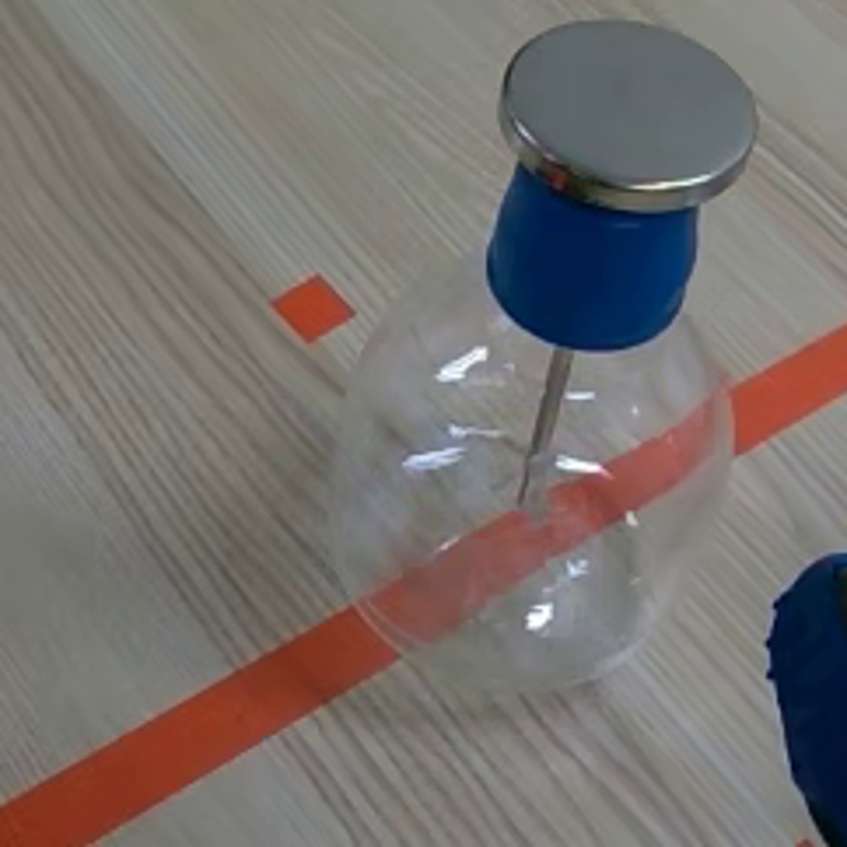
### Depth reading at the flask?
284 millimetres

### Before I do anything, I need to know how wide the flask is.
78 millimetres

